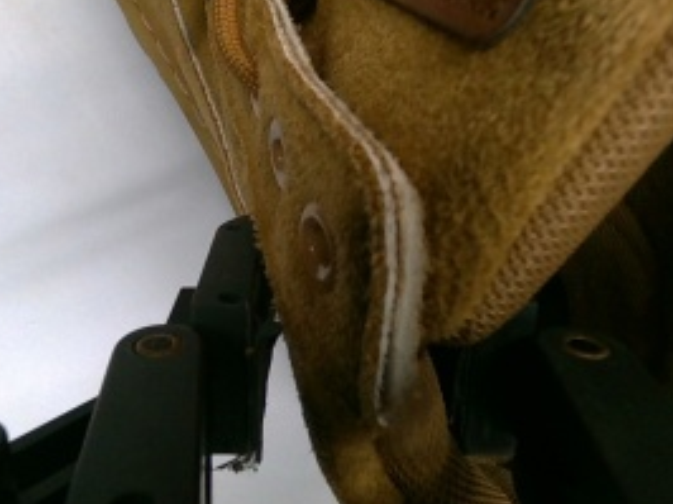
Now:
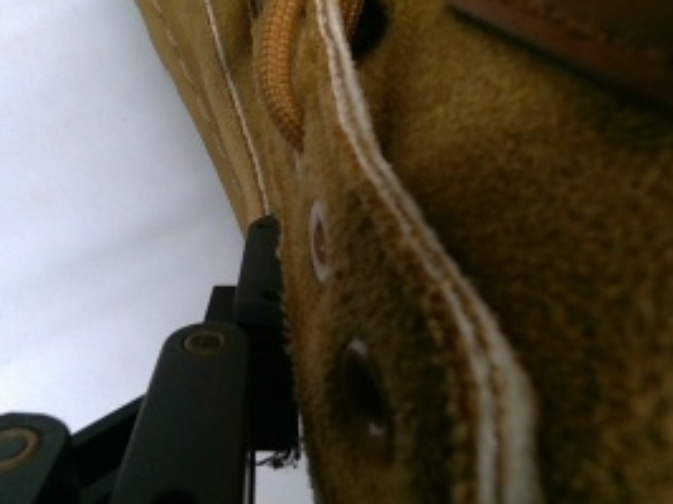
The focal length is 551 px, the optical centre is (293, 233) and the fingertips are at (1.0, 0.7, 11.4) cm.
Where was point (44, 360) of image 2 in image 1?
[65, 324]
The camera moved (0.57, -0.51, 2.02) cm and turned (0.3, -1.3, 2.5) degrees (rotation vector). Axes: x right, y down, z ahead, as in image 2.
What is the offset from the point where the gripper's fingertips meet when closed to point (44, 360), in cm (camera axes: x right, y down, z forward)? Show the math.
Match in image 1: (65, 324)
Lens distortion: small
Corrected for the turn = (65, 324) rotated by (-0.3, 1.3, -2.5) degrees = (84, 336)
Disparity in x = 84 − 44 = 40 px
Pixels from centre = 84 − 293 = -209 px
Depth = (focal length × move right − pixels from centre × move ahead) / disparity = (551 × 0.57 − (-209) × 2.02) / 40 = (314.07 − (-422.18)) / 40 = 736.25 / 40 = 18.4 cm
Right of the camera = (x − centre x) × depth / focal length = (44 − 293) × 18.4 / 551 = -8.3 cm
Down from the camera = (y − centre y) × depth / focal length = (360 − 233) × 18.4 / 551 = 4.2 cm
From the fingertips = (right, down, depth) − fingertips = (-8.3, 4.2, 18.4) − (1.0, 0.7, 11.4) = (-9.3, 3.5, 7.0) cm
If I closed now, would that point be between the fingertips? no
